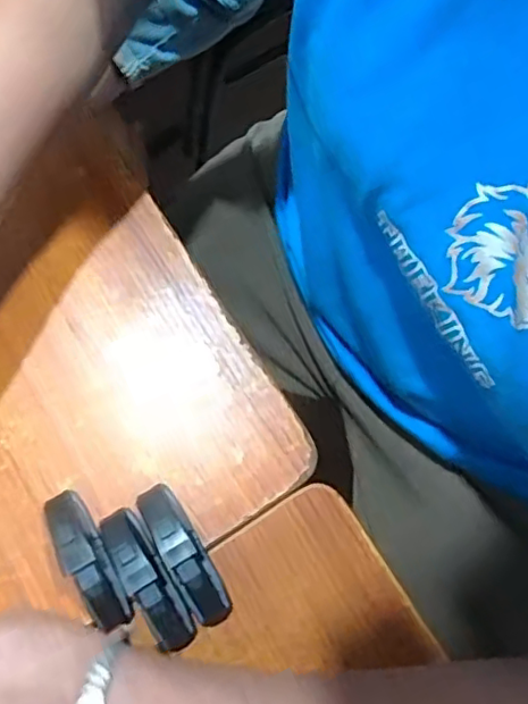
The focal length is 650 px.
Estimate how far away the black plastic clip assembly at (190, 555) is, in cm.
34.8
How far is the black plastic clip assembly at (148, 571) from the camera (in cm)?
34.4
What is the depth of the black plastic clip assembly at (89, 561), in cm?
34.9
